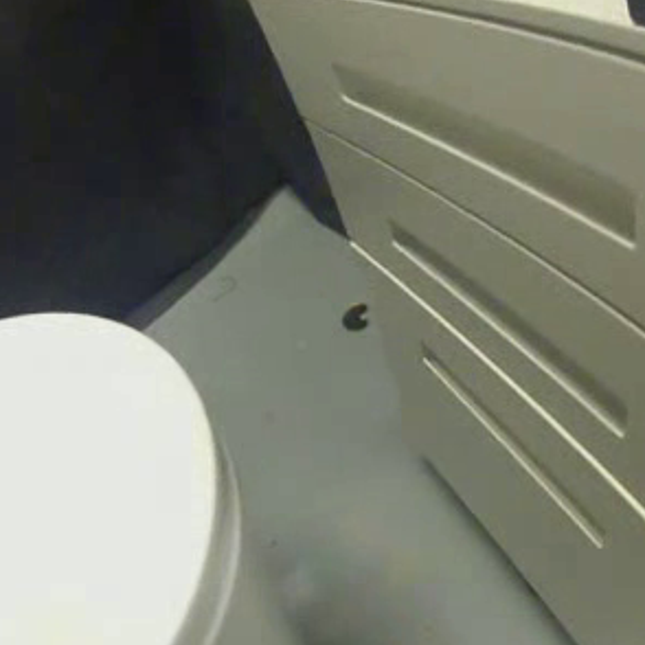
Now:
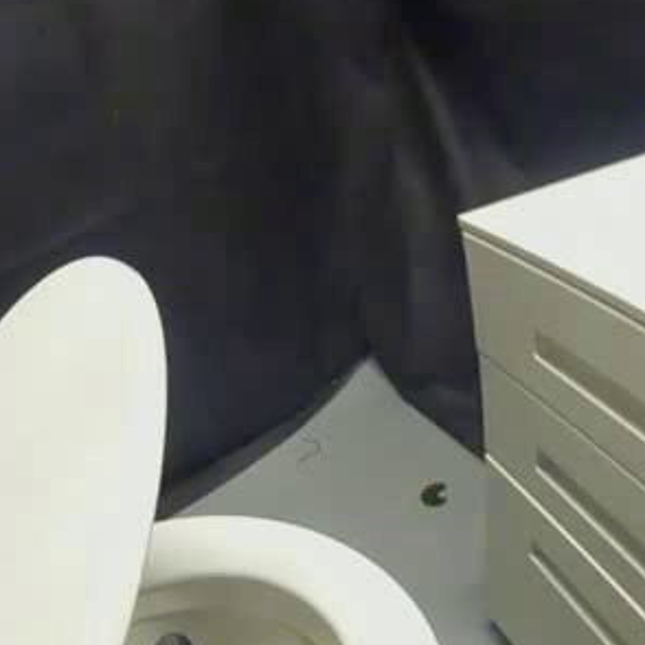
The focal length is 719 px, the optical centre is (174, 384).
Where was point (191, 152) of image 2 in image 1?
[34, 1]
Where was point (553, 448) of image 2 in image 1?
[404, 214]
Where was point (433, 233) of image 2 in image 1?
hidden
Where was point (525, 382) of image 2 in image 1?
[351, 137]
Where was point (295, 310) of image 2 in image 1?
[182, 151]
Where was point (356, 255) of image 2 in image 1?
[240, 87]
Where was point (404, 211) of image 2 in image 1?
hidden
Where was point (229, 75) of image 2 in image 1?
out of view
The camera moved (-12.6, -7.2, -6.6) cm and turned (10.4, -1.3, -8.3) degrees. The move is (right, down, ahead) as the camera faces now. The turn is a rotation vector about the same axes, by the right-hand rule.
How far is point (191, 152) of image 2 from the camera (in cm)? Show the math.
Match in image 1: (34, 1)
Lens distortion: too large to triangulate
Depth ≈ 104.7 cm
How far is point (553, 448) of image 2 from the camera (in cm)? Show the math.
Match in image 1: (404, 214)
Lens distortion: too large to triangulate
Depth ≈ 47.8 cm
